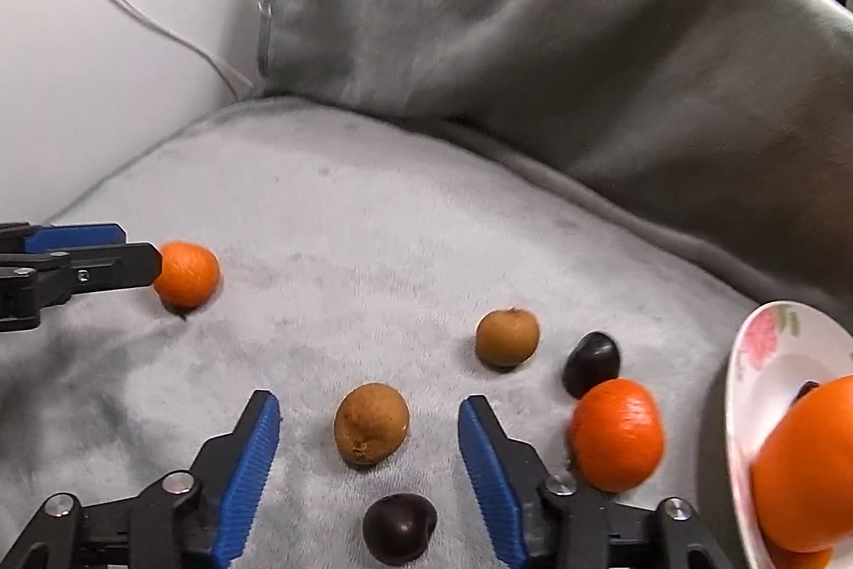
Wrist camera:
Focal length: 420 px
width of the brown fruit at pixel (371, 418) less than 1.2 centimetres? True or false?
false

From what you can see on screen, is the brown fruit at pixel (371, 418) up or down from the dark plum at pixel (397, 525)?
up

